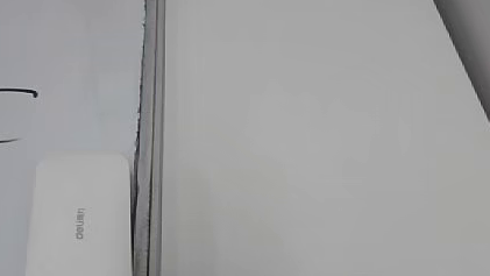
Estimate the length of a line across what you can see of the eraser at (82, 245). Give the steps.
Physical size ≈ 5.9 cm
Edges: (28, 245), (130, 245)
Apparent size = 130 - 28 = 102 px
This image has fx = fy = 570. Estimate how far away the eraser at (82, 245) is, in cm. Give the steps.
Distance = focal length · physical size / apparent size = 570 · 5.9 / 102 = 33.0 cm
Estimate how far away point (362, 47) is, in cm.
51.1
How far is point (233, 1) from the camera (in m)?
0.542
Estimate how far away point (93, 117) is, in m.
0.427
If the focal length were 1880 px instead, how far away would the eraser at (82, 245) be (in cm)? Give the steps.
Distance = focal length · physical size / apparent size = 1880 · 5.9 / 102 = 108.7 cm
